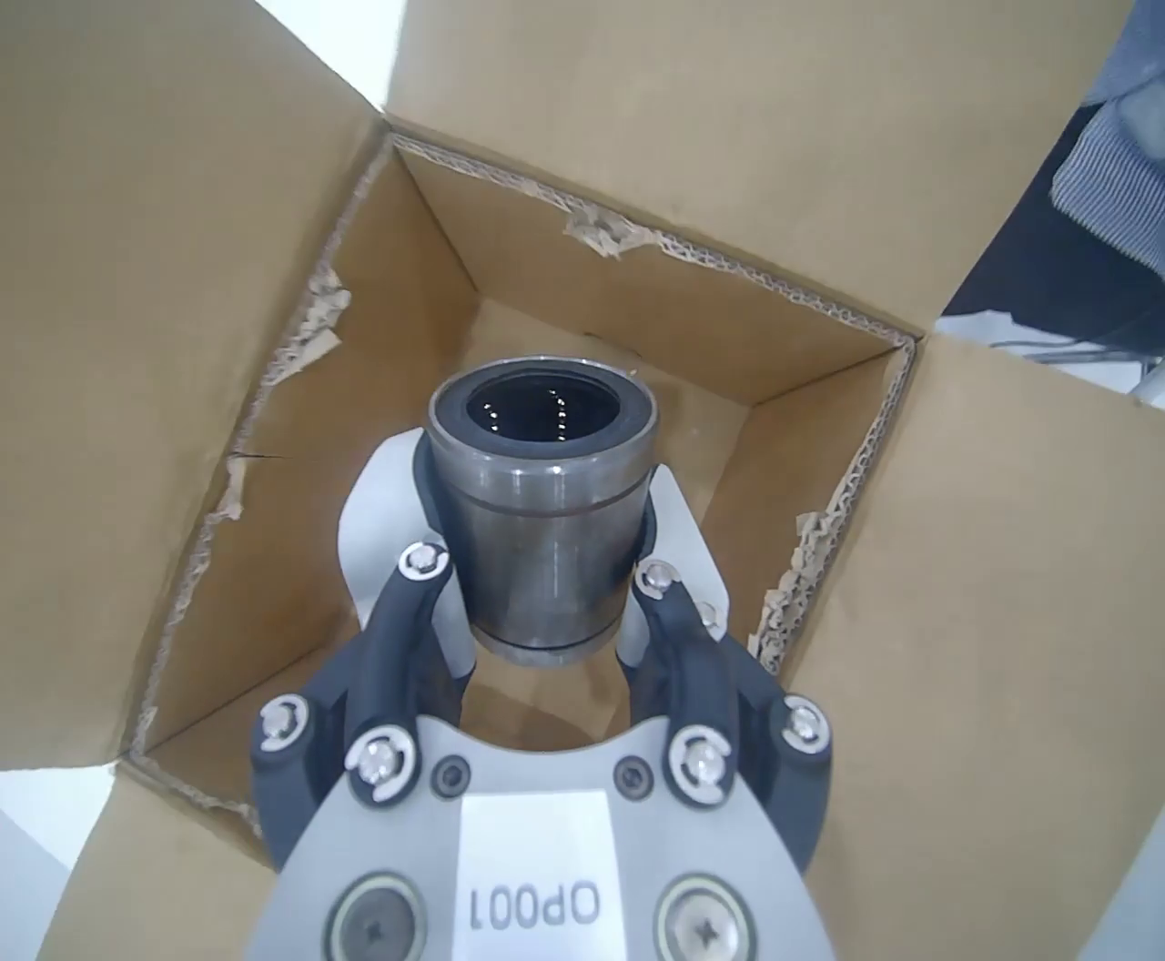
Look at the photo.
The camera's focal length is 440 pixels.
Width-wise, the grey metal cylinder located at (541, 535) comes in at 2.0 inches.
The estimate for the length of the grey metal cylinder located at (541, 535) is 3.2 inches.
